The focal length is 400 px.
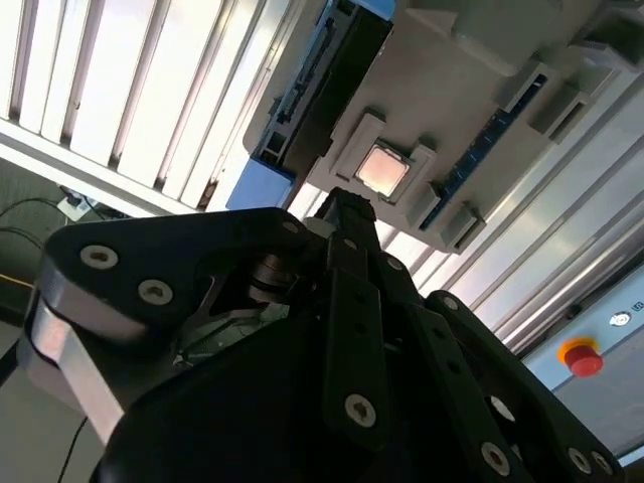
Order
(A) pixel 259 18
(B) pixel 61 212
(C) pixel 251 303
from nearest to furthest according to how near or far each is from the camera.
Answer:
1. (C) pixel 251 303
2. (A) pixel 259 18
3. (B) pixel 61 212

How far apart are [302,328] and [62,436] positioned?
1306 millimetres

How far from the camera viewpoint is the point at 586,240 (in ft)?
1.181

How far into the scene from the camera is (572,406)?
43.2 cm

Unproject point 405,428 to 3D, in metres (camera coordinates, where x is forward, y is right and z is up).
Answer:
(0.075, 0.016, -0.035)

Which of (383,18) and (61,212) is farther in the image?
(61,212)

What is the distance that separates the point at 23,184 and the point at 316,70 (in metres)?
1.476

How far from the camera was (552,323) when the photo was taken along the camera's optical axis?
40.5cm

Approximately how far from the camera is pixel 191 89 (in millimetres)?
301

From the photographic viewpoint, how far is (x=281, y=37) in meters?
0.280

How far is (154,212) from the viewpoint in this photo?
0.356 m

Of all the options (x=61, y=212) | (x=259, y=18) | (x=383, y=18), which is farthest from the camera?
(x=61, y=212)

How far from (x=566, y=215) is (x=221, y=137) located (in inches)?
11.88

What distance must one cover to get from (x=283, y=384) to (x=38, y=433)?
1.348 m

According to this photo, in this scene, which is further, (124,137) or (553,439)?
(124,137)

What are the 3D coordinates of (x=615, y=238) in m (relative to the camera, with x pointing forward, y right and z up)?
(0.358, 0.268, 0.001)

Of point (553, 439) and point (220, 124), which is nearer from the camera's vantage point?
point (553, 439)

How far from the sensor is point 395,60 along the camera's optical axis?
27.7cm

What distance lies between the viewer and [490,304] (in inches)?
15.78

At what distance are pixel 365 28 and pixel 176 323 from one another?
0.119 m

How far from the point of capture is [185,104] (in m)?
0.308

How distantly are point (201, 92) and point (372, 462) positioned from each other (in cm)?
29.9

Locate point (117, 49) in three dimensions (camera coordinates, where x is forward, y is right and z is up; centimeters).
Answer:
(28.7, -14.8, 13.8)
